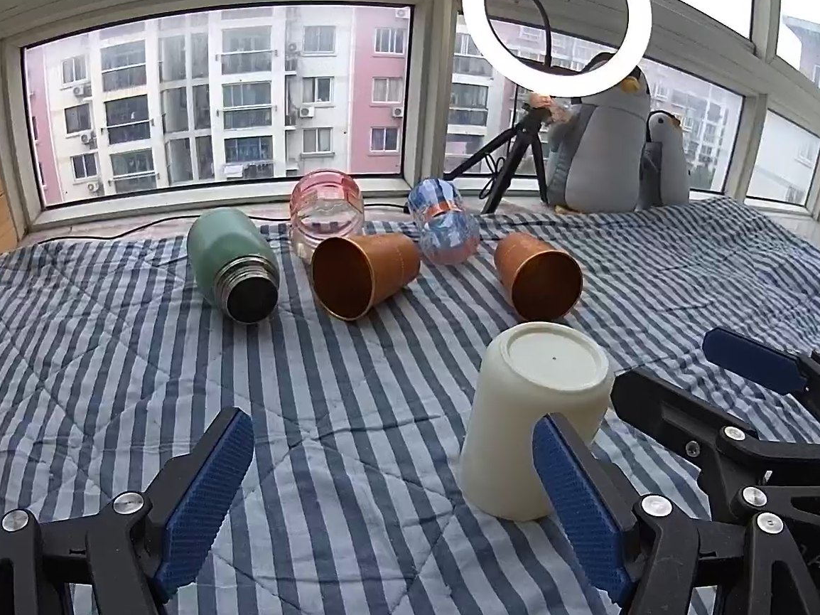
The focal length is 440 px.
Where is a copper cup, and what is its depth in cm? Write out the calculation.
Location: (338, 279)
Endpoints: (312, 281), (417, 274)
Span in pixels = √((417 − 312)² + (281 − 274)²) = 105 px
Physical span ≈ 9.7 cm
Depth = focal length × physical span / span in pixels = 440 × 9.7 / 105 = 40.6 cm
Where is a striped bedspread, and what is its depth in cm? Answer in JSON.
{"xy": [354, 596], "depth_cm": 18.2}
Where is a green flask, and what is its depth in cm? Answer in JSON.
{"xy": [232, 256], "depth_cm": 35.1}
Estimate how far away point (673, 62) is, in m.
0.678
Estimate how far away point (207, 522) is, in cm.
7.8
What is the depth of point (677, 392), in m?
0.115
